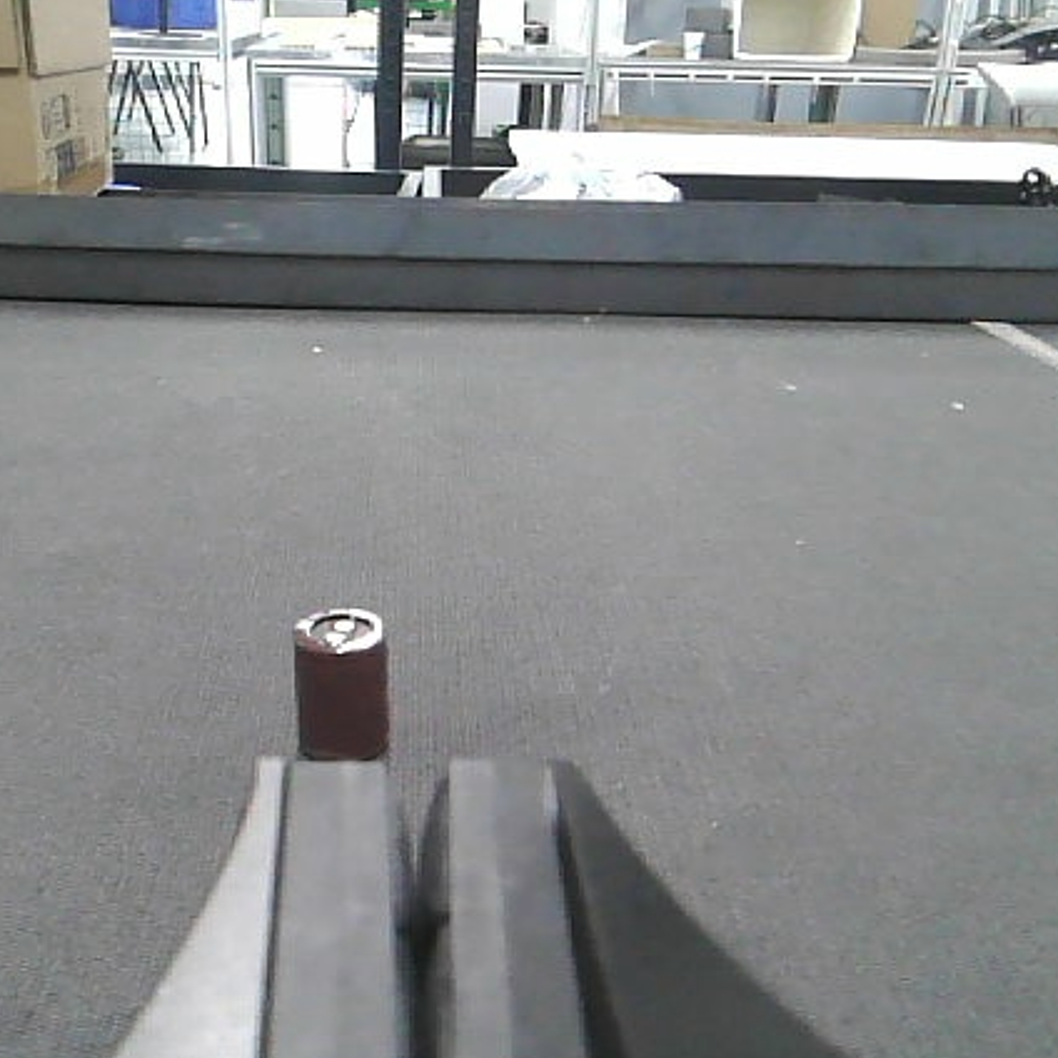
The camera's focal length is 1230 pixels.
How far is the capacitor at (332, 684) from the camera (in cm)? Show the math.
Real size ≈ 2.9 cm
Edge pixels: (294, 686), (386, 683)
Apparent size = √((386 − 294)² + (686 − 683)²) = 92 px
Distance = focal length × real size / apparent size = 1230 × 2.9 / 92 = 38.8 cm
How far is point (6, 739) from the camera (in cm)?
39.8
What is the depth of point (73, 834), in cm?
35.6
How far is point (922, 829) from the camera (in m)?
0.366
